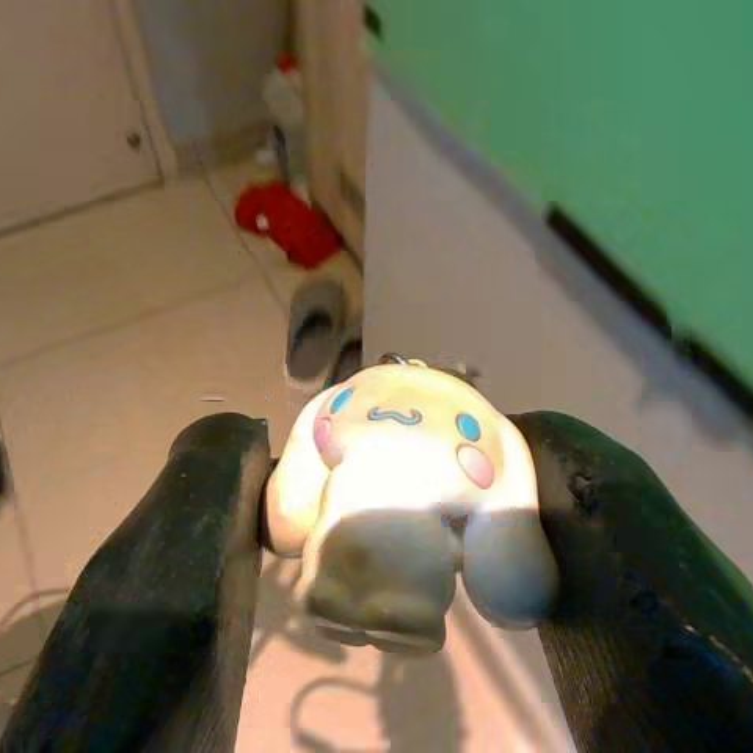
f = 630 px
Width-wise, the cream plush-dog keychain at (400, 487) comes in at 3.5 centimetres.
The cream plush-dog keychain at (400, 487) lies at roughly 7.3 centimetres from the camera.
